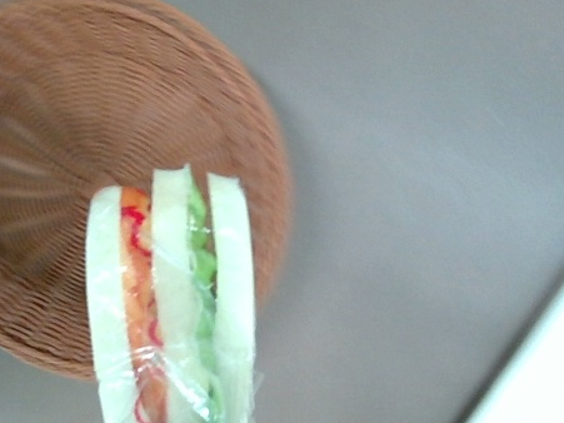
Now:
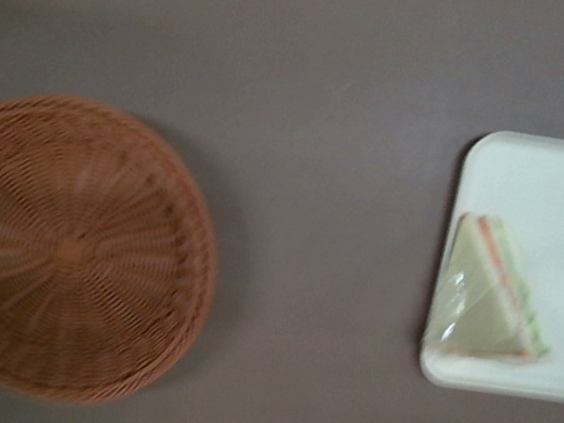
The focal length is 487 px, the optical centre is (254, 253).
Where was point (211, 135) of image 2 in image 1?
[314, 115]
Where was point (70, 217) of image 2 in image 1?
[115, 152]
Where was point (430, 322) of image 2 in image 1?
[479, 409]
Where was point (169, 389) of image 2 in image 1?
hidden
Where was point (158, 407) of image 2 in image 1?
hidden
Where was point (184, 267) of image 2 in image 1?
hidden
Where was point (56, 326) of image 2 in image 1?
[55, 273]
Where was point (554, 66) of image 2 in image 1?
out of view
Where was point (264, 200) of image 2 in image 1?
[346, 211]
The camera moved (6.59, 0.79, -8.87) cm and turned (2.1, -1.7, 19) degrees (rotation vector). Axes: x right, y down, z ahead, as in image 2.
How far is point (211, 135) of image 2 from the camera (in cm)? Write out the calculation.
Same point in image 1: (314, 115)
Lens distortion: small
With the camera's turn undone = (314, 115) rotated by (-2.1, 1.7, -19) degrees = (283, 119)
Parallax in x = 283 − 211 = 72 px
Pixels from centre = 283 − 254 = 29 px
Depth = (focal length × move right − pixels from centre × move ahead) / parallax = (487 × 6.59 − 29 × (-8.87)) / 72 = (3209.33 − (-257.23)) / 72 = 3466.56 / 72 = 48.1 cm
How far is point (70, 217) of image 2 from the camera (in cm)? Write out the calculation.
Same point in image 1: (115, 152)
Lens distortion: small
With the camera's turn undone = (115, 152) rotated by (-2.1, 1.7, -19) degrees = (109, 219)
Parallax in x = 109 − 70 = 39 px
Pixels from centre = 109 − 254 = -145 px
Depth = (focal length × move right − pixels from centre × move ahead) / parallax = (487 × 6.59 − (-145) × (-8.87)) / 39 = (3209.33 − 1286.15) / 39 = 1923.18 / 39 = 49.3 cm
